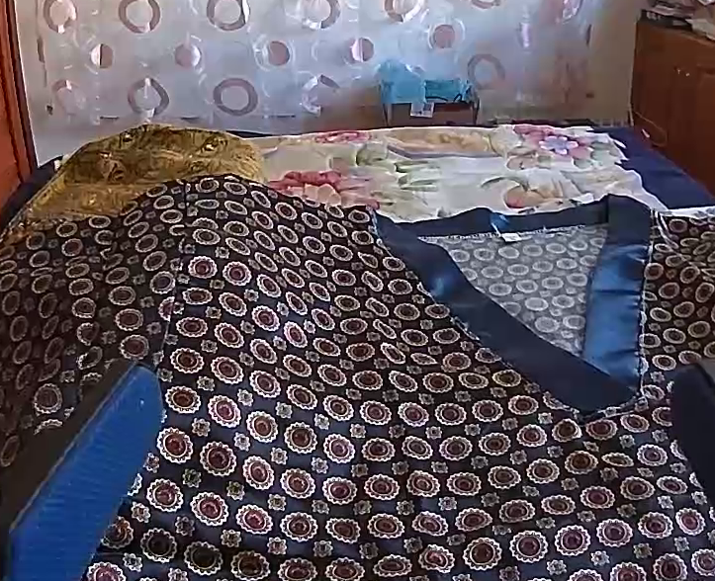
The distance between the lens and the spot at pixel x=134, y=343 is 0.279 meters.
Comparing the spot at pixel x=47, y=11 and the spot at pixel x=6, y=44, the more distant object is the spot at pixel x=47, y=11.
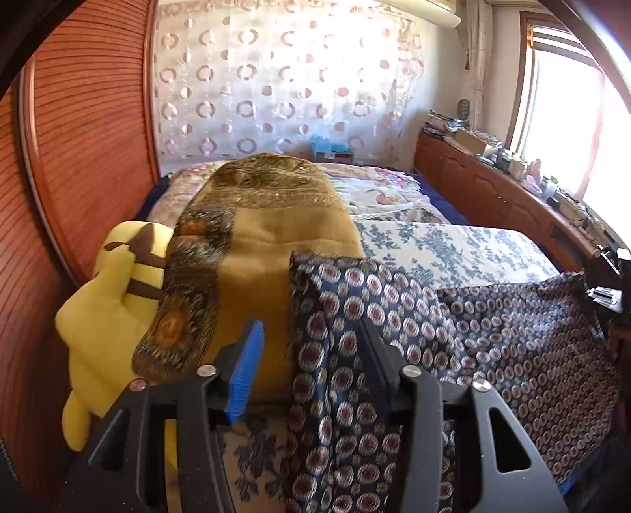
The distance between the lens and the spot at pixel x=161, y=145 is 1.521 meters.
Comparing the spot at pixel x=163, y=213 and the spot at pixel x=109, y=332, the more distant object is the spot at pixel x=163, y=213.
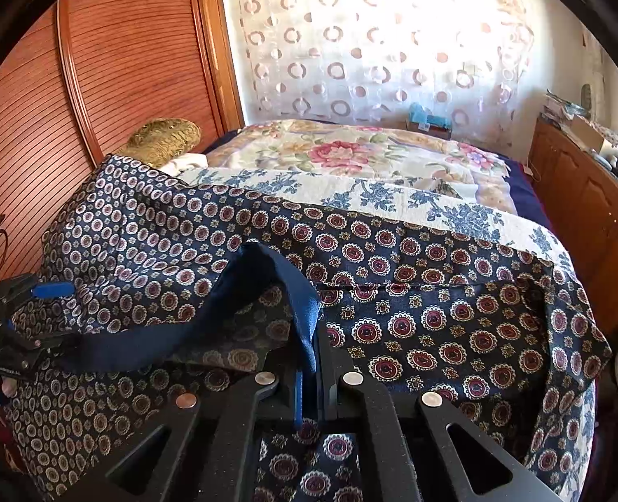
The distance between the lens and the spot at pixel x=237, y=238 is 0.218 meters.
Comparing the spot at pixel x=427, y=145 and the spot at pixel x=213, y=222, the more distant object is the spot at pixel x=427, y=145.
